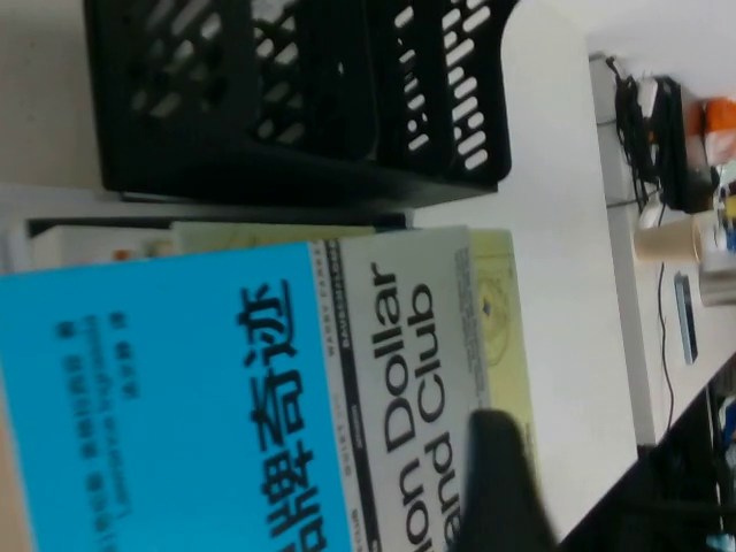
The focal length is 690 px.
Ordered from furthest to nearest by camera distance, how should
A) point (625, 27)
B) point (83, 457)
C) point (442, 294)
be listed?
1. point (625, 27)
2. point (442, 294)
3. point (83, 457)

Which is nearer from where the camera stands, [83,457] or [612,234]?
[83,457]

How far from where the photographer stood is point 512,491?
0.084 m

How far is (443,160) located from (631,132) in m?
0.778

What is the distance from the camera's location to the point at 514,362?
0.439 metres

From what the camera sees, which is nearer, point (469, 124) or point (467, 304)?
point (467, 304)

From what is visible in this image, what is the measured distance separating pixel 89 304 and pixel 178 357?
3.2cm

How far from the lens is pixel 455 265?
35.3 cm

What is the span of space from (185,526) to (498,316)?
0.901 ft

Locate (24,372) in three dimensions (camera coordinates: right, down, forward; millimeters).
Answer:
(-78, 20, 161)

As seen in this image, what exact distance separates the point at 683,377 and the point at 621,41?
58.3 cm

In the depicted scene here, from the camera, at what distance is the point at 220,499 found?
208 mm

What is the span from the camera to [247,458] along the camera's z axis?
21.9 cm

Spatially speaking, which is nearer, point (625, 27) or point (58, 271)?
point (58, 271)

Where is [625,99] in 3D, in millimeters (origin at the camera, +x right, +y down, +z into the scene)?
(419, -299, 1123)

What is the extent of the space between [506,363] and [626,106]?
836mm

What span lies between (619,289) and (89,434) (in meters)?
0.992

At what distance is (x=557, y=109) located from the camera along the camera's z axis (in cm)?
88.7

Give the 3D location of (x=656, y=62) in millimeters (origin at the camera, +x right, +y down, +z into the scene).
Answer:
(461, -352, 1105)

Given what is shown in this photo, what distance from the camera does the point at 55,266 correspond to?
0.799 feet

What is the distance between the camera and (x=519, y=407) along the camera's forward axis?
433 mm

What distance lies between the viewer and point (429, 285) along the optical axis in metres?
0.330

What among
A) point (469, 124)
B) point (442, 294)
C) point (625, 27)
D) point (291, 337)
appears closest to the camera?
point (291, 337)
